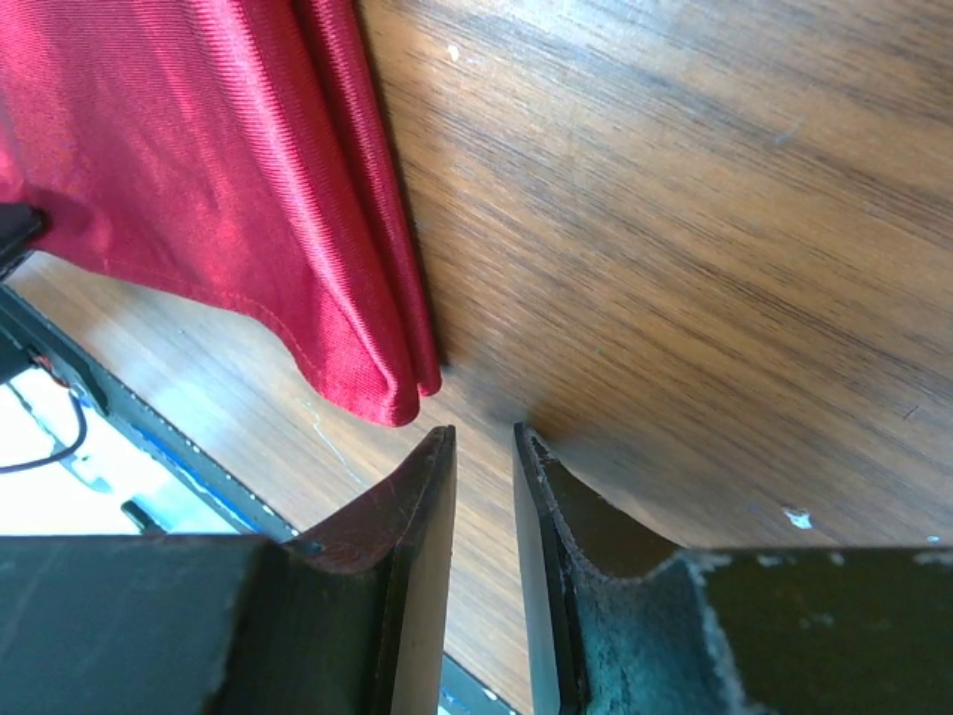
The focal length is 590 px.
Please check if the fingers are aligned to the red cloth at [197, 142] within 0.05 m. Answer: nope
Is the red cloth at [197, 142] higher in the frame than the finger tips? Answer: yep
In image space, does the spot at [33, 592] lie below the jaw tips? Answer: yep
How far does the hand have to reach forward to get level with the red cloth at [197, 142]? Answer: 0.050 m
